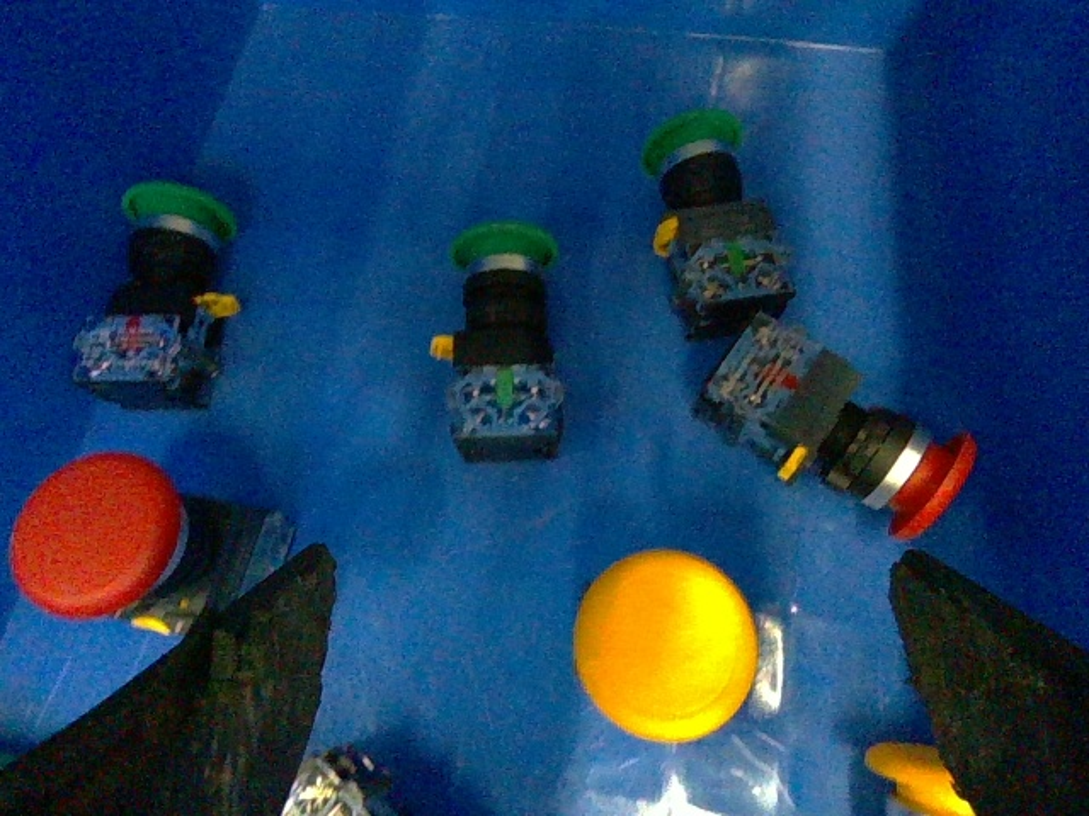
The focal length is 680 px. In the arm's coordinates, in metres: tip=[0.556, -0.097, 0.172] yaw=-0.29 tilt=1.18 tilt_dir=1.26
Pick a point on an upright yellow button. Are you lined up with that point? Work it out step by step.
Upright yellow button: at (664, 643)
Where the gripper would land, going straight down: (545, 740)
Error right in the image ≈ 0.019 m
Error up in the image ≈ 0.005 m
Image right, in the arm's axes = (cos(yaw), sin(yaw)) = (cos(-0.29), sin(-0.29)) = (0.958, -0.286)
Image up, in the arm's axes = (-sin(yaw), cos(yaw)) = (0.286, 0.958)
Move = error right × image right + error up × image up = 0.019 × (0.958, -0.286) + 0.005 × (0.286, 0.958) = (0.020, -0.001) m
Target = tip + move = (0.556, -0.097) + (0.020, -0.001) = (0.576, -0.098) m
Distance to move = √(0.020² + (-0.001)²) = 0.02002 m
Lined up (within 0.02 m)? 0.02002 ≥ 0.02, so no
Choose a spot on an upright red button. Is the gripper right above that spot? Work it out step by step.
Upright red button: at (94, 534)
Where the gripper would land, going straight down: (545, 740)
Error right in the image ≈ -0.110 m
Error up in the image ≈ 0.028 m
Image right, in the arm's axes = (cos(yaw), sin(yaw)) = (cos(-0.29), sin(-0.29)) = (0.958, -0.286)
Image up, in the arm's axes = (-sin(yaw), cos(yaw)) = (0.286, 0.958)
Move = error right × image right + error up × image up = -0.110 × (0.958, -0.286) + 0.028 × (0.286, 0.958) = (-0.097, 0.058) m
Target = tip + move = (0.556, -0.097) + (-0.097, 0.058) = (0.459, -0.039) m
Distance to move = √((-0.097)² + 0.058²) = 0.113 m
Lined up (within 0.02 m)? 0.113 ≥ 0.02, so no
